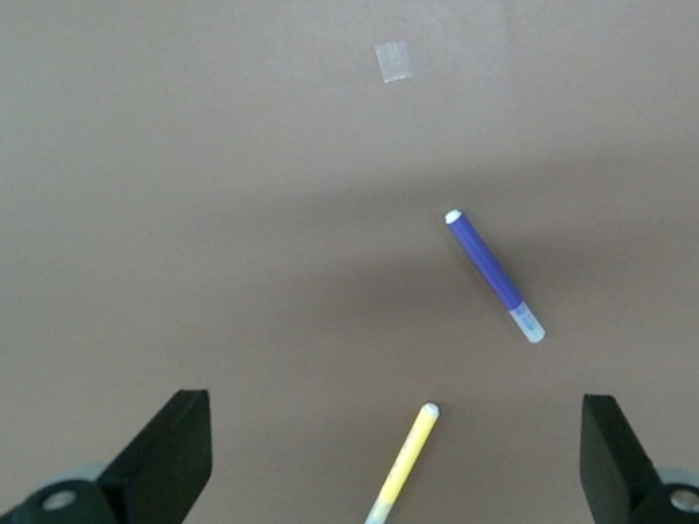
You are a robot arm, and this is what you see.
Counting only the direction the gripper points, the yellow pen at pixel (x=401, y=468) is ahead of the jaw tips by 362 mm.
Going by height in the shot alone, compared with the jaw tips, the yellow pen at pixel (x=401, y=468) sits lower.
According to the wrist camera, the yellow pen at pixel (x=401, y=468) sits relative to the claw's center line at 229 mm down.
